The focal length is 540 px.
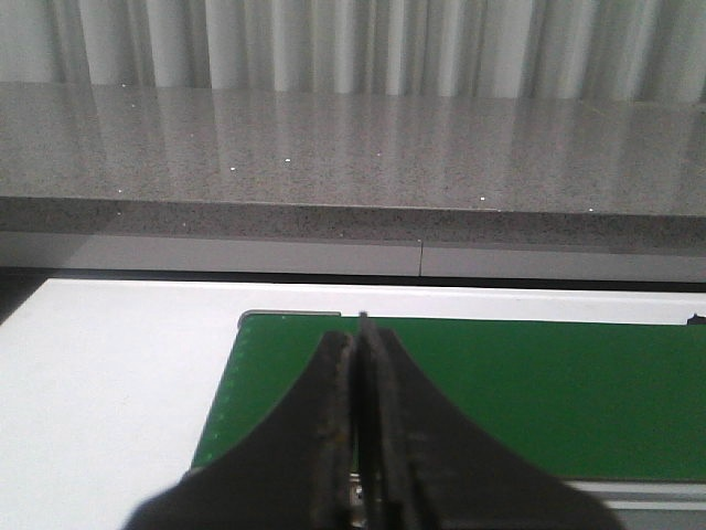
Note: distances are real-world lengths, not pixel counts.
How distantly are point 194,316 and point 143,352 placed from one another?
6.7 cm

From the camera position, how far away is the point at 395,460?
65 mm

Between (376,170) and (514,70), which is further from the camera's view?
(514,70)

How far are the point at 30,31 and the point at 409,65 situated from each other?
73.7cm

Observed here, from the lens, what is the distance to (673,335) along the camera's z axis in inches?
16.46

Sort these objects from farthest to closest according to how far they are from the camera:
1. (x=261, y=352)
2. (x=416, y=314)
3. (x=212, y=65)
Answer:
1. (x=212, y=65)
2. (x=416, y=314)
3. (x=261, y=352)

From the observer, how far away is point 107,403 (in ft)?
1.402

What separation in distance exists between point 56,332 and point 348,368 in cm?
50.2

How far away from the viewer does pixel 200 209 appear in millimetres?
567

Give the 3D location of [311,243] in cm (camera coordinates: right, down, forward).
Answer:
(-4.6, 0.1, 58.9)

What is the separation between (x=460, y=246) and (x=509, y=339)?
0.198 m

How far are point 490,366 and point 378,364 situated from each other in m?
0.302

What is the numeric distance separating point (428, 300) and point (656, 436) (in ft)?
0.931

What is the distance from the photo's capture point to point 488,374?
1.204ft

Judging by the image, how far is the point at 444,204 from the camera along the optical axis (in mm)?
575

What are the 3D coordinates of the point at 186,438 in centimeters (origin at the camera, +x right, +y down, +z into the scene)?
(-12.1, 14.3, 39.8)

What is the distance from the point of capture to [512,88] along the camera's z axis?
108.6cm

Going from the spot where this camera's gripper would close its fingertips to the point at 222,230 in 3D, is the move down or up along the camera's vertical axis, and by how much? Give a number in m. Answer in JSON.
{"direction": "up", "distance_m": 0.046}

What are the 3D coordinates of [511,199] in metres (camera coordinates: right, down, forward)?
(0.171, -0.047, 0.594)

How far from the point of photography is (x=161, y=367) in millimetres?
470

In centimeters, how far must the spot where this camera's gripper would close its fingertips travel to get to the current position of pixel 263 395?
24.0

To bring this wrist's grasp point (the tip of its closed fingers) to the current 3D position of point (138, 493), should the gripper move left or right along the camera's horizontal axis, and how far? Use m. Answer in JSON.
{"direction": "left", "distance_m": 0.139}

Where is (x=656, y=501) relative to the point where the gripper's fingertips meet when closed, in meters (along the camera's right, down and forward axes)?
(0.164, 0.107, 0.180)

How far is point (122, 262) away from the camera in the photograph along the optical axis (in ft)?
1.977

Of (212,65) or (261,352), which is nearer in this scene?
(261,352)

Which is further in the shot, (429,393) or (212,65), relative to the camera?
(212,65)

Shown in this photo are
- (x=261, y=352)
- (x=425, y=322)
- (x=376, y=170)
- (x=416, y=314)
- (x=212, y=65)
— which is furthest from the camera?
(x=212, y=65)
